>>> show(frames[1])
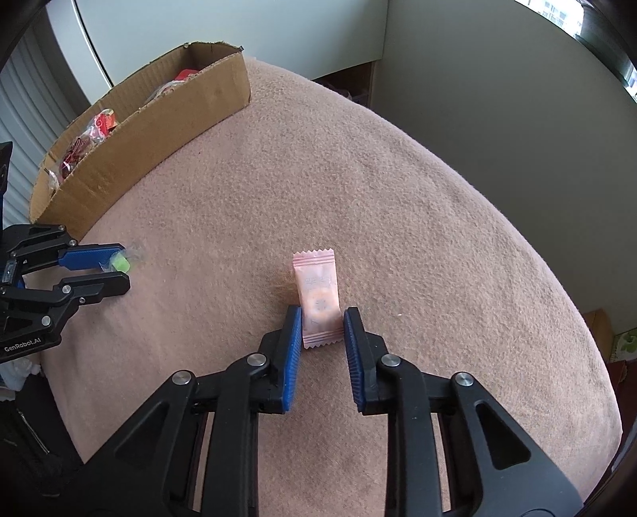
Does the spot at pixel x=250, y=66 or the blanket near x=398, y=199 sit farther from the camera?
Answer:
the spot at pixel x=250, y=66
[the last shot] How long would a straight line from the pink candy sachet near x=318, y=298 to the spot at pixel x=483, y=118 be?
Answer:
59.1cm
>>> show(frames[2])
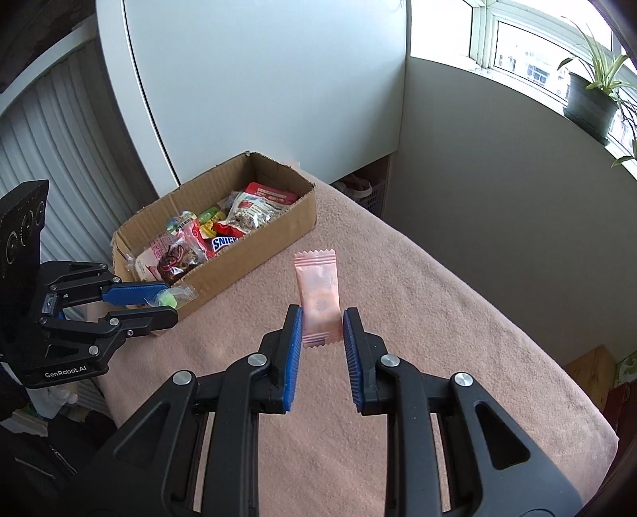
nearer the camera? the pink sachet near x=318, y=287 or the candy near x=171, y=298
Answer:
the pink sachet
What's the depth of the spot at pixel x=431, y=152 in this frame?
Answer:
62.0cm
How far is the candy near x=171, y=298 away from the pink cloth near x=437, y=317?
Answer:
25.3cm
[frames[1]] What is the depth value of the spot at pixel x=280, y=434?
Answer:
10.2cm
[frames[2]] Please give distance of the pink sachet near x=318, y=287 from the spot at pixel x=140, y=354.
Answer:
24.9cm
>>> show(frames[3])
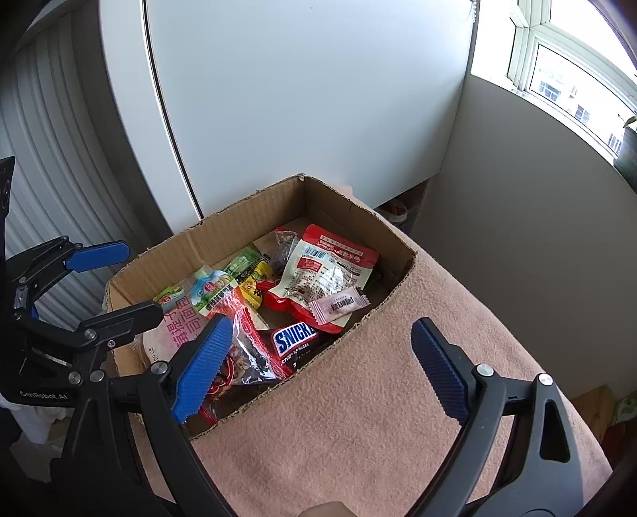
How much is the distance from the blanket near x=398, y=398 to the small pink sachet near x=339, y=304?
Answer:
10.1cm
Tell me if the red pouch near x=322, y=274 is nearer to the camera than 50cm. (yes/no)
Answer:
yes
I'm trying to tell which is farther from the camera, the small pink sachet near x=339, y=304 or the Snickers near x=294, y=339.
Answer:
the small pink sachet
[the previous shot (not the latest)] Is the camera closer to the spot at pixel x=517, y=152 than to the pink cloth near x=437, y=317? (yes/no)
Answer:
no
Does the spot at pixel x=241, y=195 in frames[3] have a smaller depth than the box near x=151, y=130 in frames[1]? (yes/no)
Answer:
no
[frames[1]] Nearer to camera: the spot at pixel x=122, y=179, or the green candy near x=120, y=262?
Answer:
the green candy near x=120, y=262
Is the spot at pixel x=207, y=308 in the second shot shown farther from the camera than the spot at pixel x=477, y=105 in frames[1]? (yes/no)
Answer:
no
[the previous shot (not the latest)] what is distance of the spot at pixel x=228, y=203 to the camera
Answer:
31.9cm
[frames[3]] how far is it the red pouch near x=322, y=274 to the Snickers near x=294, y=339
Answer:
6.6cm
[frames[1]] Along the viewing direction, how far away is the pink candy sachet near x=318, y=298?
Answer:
12.1cm
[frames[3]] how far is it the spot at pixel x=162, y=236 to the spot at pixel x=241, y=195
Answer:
20.5cm
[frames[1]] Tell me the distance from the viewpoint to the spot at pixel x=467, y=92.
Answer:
40.4cm
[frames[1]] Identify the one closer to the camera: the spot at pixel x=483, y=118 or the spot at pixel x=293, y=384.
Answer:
the spot at pixel x=293, y=384
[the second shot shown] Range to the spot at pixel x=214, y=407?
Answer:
6.3cm
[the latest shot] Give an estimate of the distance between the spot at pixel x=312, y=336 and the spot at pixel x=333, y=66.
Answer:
30.1cm
